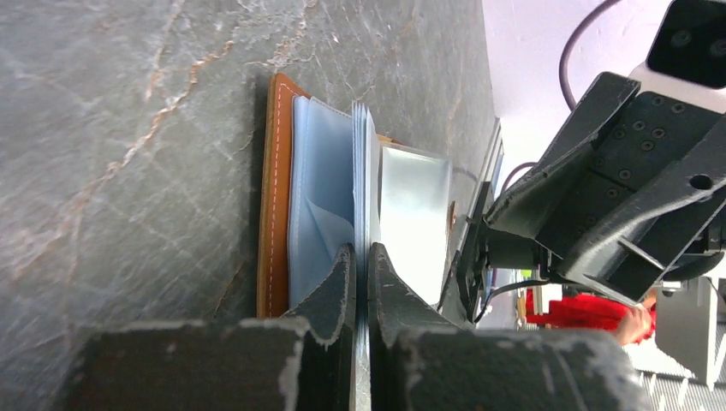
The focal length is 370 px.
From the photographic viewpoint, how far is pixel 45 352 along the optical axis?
0.075 metres

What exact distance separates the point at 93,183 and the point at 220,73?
0.169 feet

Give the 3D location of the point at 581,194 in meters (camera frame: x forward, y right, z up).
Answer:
(0.208, 0.120, 0.007)

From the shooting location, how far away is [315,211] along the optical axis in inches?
5.78

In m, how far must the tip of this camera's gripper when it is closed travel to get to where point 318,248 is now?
0.018

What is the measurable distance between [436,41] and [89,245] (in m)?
0.312

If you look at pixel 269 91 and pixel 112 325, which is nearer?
pixel 112 325

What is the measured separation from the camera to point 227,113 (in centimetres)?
11.8

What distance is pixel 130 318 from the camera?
0.295 feet

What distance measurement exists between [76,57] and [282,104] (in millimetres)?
61

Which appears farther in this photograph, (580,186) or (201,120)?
(580,186)

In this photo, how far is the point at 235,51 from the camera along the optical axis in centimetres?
12.1

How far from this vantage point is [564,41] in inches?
21.97

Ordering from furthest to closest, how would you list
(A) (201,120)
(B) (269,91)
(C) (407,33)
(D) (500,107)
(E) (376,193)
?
(D) (500,107)
(C) (407,33)
(E) (376,193)
(B) (269,91)
(A) (201,120)

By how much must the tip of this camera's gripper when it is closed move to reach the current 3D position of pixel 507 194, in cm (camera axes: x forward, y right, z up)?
(1.0, 6.2, 2.4)

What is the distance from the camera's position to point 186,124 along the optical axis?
10.5cm

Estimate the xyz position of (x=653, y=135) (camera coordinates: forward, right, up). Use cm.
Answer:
(19.2, 14.9, 3.7)

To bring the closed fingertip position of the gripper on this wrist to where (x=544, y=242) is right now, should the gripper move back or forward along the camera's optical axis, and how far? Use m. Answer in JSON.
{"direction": "forward", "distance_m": 0.064}

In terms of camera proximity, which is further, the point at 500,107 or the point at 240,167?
the point at 500,107

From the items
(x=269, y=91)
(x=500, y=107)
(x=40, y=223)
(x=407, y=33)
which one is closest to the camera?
(x=40, y=223)

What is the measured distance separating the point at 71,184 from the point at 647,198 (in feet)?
0.644

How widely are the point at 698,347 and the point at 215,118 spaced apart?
1180 millimetres

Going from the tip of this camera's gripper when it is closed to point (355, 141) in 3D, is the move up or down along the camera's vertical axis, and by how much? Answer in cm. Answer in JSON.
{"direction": "up", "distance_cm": 4.2}

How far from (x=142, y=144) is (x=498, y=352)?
0.316ft

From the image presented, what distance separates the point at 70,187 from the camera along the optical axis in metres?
0.079

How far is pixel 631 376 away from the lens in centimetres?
3.1

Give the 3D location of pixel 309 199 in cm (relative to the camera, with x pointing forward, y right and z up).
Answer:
(14.5, -2.3, 0.3)
